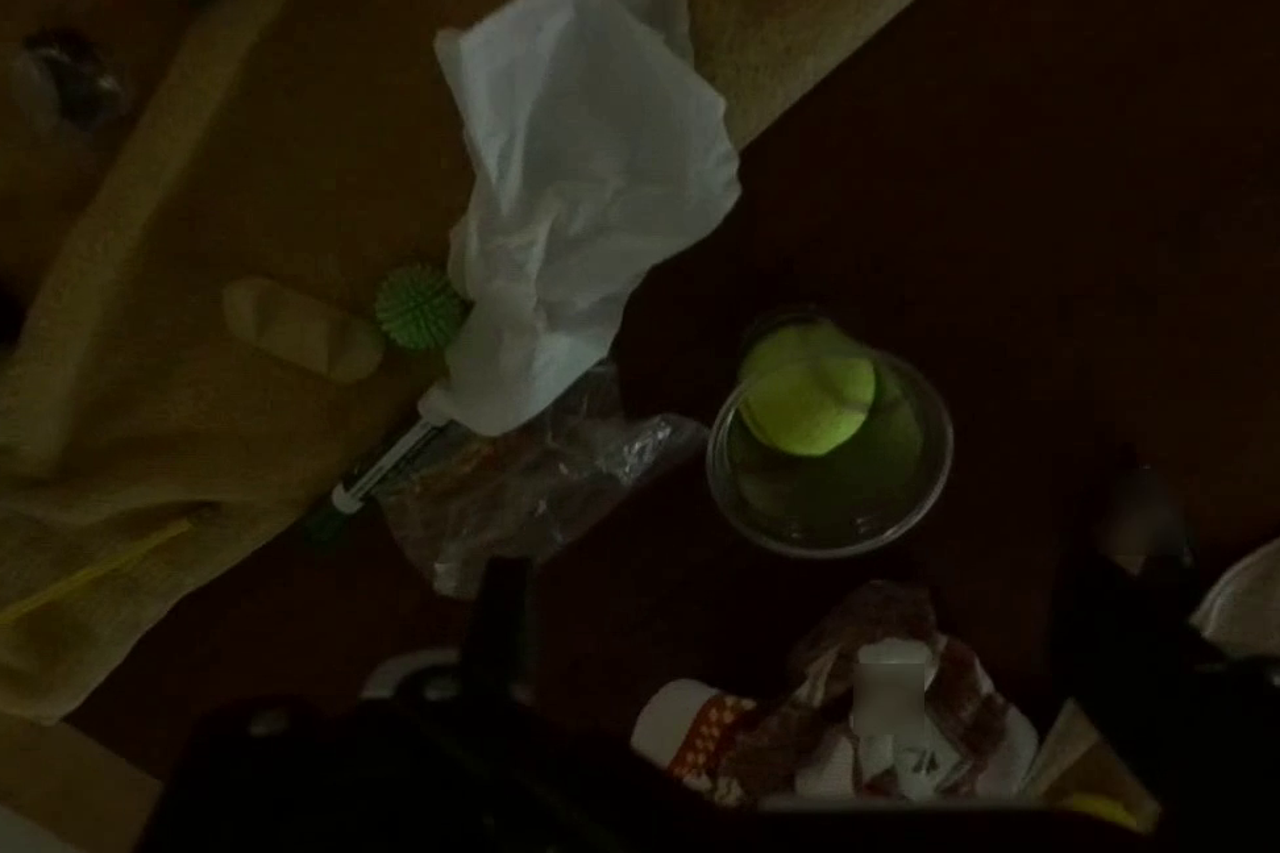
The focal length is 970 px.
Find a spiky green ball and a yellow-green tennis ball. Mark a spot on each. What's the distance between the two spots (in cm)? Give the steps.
Spiky green ball: at (419, 303), depth ≈ 42.7 cm
Yellow-green tennis ball: at (805, 404), depth ≈ 41.4 cm
Difference across the image ≈ 17.4 cm
Depth difference = 42.7 - 41.4 = 1.3 cm
Total distance = sqrt(difference across the image^2 + depth difference^2) = sqrt(17.4^2 + 1.3^2) = 17.4 cm
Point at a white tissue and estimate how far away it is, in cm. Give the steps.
Pixel: (594, 132)
Edges: (469, 204), (727, 211)
Size in the image = sqrt((727 - 469)^2 + (211 - 204)^2) = 258 px
Actual size ≈ 10.6 cm
Distance from the camera = focal length * actual size / size in the image = 970 * 10.6 / 258 = 39.9 cm
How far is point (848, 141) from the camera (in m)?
0.424
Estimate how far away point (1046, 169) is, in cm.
42.7
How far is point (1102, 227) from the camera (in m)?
0.440
